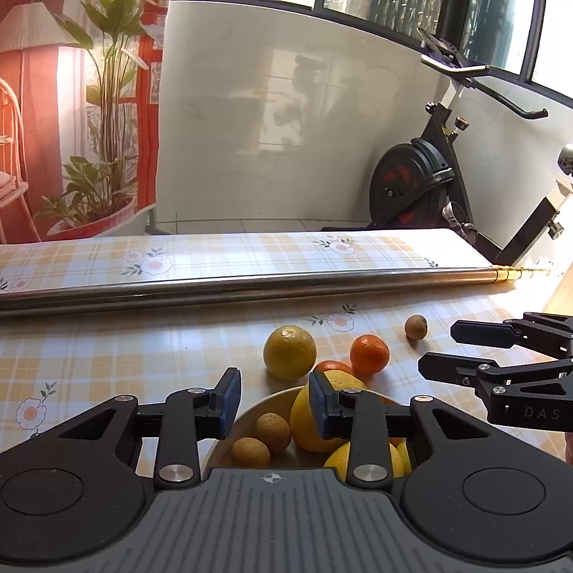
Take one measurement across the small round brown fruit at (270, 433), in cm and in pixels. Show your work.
True size ≈ 2.2 cm
Opposite edges: (262, 442), (285, 420)
Size in pixels = √((285 − 262)² + (442 − 420)²) = 32 px
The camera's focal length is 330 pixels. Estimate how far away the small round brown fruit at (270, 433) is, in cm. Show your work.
Depth = focal length × true size / size in pixels = 330 × 2.2 / 32 = 22.7 cm
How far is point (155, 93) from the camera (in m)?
0.872
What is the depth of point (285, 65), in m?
1.097
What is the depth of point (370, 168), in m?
1.507
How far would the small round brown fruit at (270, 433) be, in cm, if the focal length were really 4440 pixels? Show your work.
Depth = focal length × true size / size in pixels = 4440 × 2.2 / 32 = 305.2 cm
